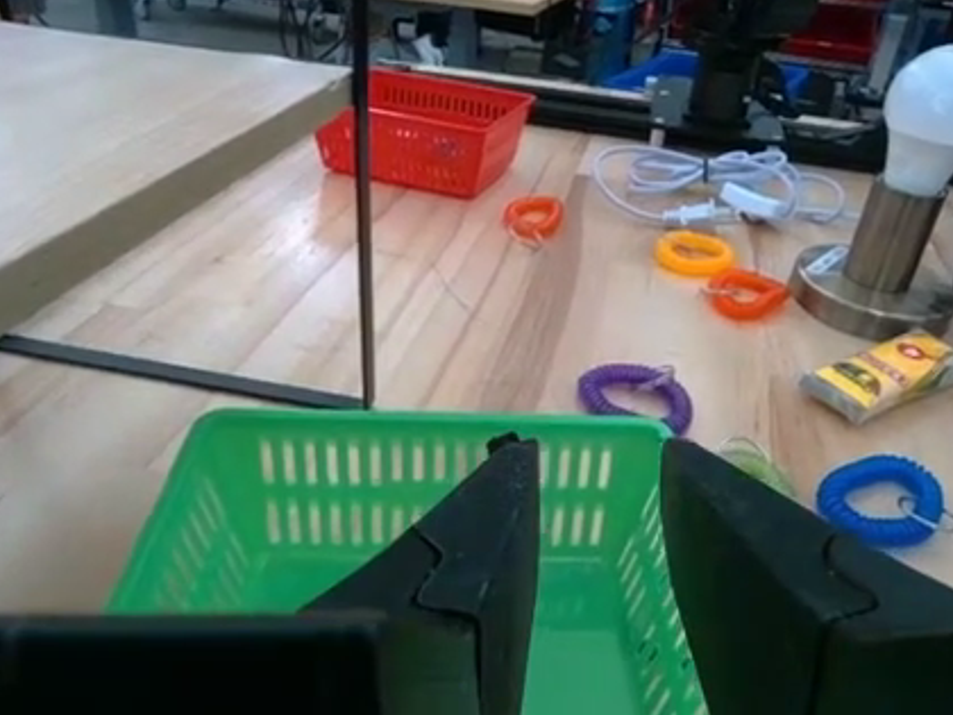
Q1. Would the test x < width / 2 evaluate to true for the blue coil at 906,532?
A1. no

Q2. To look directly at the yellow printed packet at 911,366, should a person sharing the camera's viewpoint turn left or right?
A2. right

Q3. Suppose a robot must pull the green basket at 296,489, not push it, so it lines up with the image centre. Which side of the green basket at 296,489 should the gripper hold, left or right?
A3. right

